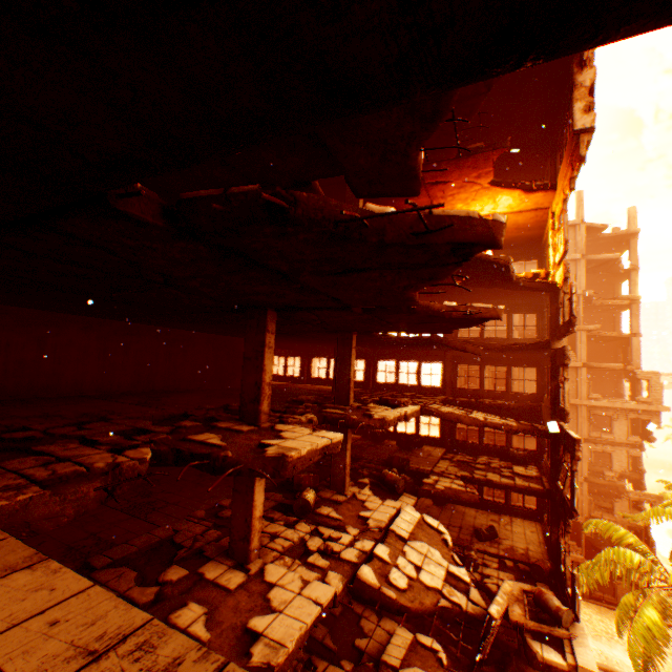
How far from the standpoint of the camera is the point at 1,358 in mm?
9477

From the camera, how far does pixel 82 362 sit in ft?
37.1

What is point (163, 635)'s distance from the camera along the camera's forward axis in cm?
175

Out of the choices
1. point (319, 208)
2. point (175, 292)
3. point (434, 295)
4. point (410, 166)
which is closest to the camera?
point (319, 208)

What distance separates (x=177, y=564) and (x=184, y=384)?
8.84 meters

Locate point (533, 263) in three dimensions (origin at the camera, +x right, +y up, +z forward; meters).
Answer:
(18.09, 6.67, 30.70)

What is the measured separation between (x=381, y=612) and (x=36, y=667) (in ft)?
49.2

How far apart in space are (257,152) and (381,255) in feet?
15.7

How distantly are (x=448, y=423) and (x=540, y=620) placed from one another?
9917mm

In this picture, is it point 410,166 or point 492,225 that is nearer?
point 492,225

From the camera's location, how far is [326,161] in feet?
23.2

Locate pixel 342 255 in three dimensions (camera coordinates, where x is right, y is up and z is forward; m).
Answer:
(0.08, 0.91, 3.79)

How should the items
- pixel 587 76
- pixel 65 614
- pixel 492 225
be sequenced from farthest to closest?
1. pixel 587 76
2. pixel 492 225
3. pixel 65 614

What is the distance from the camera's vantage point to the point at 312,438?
637 centimetres

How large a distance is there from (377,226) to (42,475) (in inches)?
184

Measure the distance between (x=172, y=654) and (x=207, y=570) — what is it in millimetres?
6583

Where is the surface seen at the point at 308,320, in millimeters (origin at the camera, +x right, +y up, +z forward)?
(-773, 423, 9336)

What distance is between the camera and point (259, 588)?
662 cm

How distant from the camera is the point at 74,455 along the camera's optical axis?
4.64 meters

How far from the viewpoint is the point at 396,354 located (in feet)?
71.2

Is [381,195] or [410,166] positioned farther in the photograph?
[381,195]

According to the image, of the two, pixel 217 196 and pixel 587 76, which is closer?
pixel 217 196

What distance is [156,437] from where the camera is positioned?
577 cm
